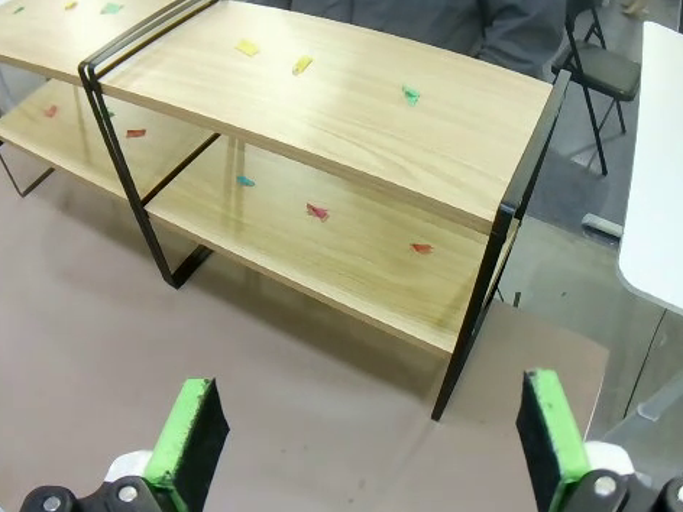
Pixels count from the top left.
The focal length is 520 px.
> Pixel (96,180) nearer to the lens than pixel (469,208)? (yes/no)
no
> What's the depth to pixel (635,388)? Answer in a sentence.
Pixel (635,388) sits about 143.8 centimeters away.
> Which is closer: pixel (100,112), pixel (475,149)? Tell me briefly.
Pixel (475,149), by the look of it.
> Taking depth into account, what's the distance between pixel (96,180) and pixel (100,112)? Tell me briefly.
Estimated: 17.5 centimeters.
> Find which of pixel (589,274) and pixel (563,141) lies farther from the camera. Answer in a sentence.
I'd go with pixel (563,141).
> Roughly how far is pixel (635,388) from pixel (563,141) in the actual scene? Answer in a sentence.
I'd say 121.7 centimeters.
